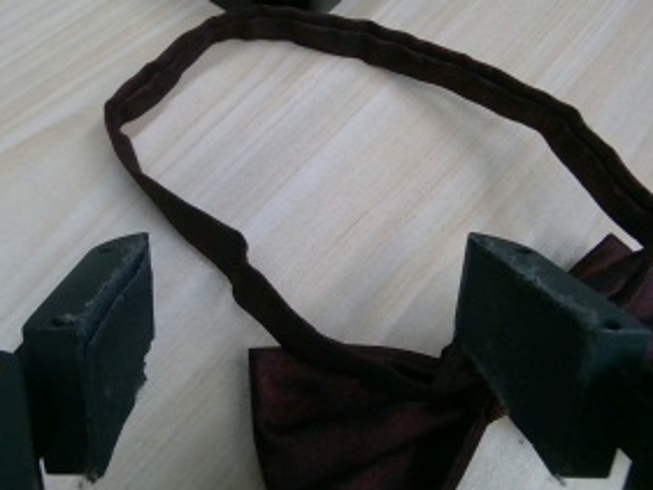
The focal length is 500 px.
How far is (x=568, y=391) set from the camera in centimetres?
7.4

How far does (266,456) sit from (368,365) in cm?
3.3

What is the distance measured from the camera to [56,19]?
171mm

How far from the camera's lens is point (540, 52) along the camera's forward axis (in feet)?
0.666

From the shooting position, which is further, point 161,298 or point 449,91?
point 449,91

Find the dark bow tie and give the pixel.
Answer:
[375, 416]

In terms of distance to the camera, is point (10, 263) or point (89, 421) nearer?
point (89, 421)

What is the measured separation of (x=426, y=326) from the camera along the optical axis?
0.483 feet

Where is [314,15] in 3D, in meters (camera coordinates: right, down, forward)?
(-0.005, -0.082, 0.177)

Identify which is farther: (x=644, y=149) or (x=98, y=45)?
(x=644, y=149)

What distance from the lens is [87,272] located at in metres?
0.078

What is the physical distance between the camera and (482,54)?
0.198 m

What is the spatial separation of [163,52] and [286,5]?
4.7 cm

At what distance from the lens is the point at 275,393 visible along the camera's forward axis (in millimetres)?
127

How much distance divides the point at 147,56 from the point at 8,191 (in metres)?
0.068

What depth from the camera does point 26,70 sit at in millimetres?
160

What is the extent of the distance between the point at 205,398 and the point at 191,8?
0.467ft

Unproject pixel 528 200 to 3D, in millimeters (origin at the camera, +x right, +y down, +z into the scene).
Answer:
(64, -14, 172)
